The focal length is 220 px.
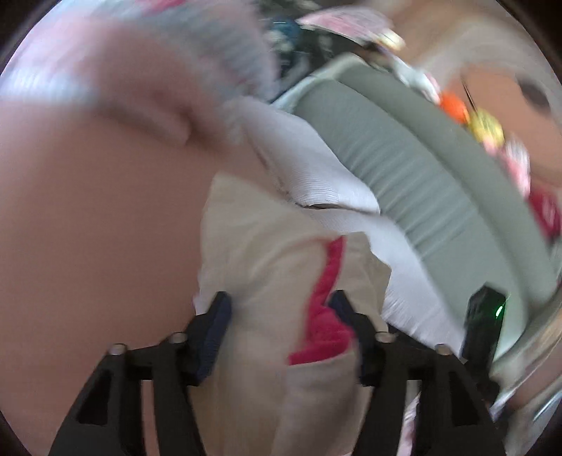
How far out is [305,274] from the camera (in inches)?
5.80

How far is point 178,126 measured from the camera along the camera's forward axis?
316 mm

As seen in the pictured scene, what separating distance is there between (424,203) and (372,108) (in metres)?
0.490

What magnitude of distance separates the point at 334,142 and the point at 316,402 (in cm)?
94.5

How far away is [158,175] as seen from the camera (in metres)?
0.257

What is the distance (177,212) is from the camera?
244 millimetres

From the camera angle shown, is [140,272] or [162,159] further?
[162,159]

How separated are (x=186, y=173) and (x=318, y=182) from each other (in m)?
0.305

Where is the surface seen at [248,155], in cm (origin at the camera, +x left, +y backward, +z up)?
(7.0, -46.8, 19.3)

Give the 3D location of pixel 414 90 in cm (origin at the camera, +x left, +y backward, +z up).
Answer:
(-60.4, -65.1, 66.6)

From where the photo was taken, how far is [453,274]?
51.1 centimetres

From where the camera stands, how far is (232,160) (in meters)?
0.407

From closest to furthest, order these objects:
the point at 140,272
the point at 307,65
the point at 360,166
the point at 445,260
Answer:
the point at 140,272 < the point at 445,260 < the point at 360,166 < the point at 307,65

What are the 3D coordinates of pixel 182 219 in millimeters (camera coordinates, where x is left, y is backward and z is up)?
(118, -243, 25)

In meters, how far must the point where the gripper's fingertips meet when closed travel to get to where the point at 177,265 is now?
0.127

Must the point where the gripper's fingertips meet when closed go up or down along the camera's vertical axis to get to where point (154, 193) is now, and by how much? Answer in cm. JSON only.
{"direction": "up", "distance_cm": 9.2}

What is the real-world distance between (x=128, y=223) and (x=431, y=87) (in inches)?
44.17

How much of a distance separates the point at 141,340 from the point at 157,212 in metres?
0.147

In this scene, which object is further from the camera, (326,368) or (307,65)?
(307,65)

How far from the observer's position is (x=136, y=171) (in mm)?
236

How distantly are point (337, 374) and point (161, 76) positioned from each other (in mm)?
415

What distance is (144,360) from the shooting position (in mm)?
67

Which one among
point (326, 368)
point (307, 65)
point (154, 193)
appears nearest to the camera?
point (326, 368)

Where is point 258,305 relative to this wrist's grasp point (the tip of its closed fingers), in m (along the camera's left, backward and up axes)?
(0.013, -0.003, -0.008)

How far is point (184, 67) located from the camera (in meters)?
0.236

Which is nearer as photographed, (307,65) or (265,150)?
(265,150)

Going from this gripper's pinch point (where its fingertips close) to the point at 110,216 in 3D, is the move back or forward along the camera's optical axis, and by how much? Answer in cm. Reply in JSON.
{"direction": "forward", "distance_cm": 4.7}
